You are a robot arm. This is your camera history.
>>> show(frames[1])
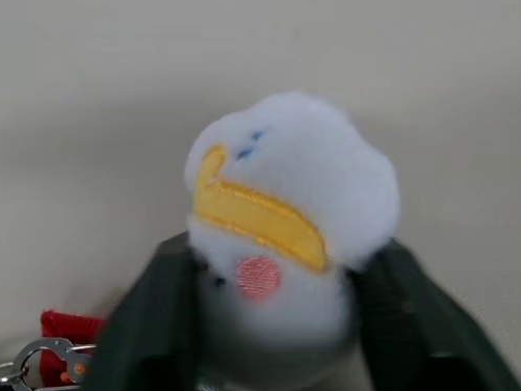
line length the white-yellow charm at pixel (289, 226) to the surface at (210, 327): 2.5 cm.
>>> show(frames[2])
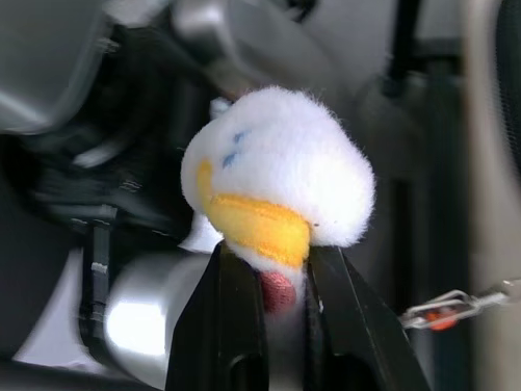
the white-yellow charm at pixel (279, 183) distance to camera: 7.2 cm.
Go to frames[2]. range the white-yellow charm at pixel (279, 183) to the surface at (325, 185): 0.8 cm.
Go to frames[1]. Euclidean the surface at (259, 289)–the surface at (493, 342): 3.9 cm.
